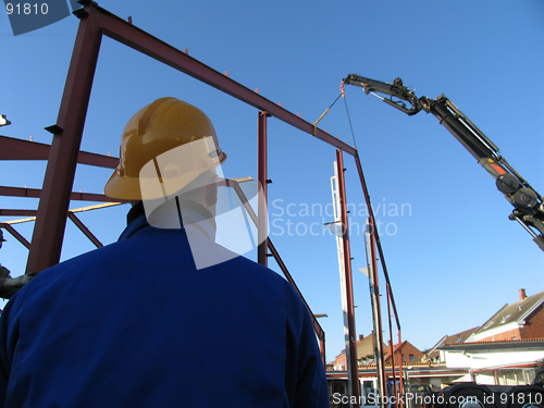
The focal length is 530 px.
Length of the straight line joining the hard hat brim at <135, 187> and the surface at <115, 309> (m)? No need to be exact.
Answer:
0.33 metres
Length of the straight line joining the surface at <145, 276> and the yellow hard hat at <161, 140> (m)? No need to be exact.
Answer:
0.36 metres
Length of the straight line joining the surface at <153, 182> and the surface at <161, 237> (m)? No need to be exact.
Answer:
0.18 metres
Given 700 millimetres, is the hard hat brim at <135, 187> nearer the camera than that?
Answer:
no
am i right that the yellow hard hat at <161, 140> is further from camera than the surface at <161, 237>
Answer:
yes
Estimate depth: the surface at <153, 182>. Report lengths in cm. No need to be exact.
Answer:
110 centimetres
